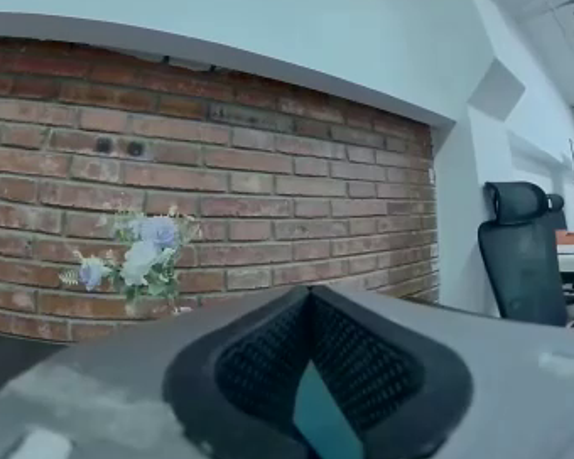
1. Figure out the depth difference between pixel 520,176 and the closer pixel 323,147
76.1 cm
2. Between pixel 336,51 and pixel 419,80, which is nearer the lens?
Pixel 336,51
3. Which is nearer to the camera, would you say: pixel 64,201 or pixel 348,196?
Pixel 64,201
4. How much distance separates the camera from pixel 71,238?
46.1 cm
